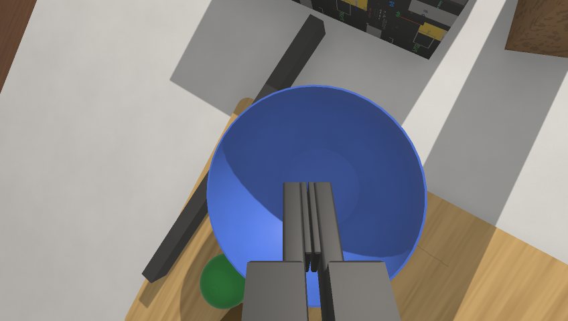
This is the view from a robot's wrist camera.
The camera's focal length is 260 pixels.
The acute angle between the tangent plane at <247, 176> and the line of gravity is 34 degrees.
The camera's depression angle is 76 degrees.
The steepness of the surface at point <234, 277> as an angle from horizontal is 50 degrees.
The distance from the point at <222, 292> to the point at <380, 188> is 0.14 m.
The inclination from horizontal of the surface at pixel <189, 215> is 0 degrees.
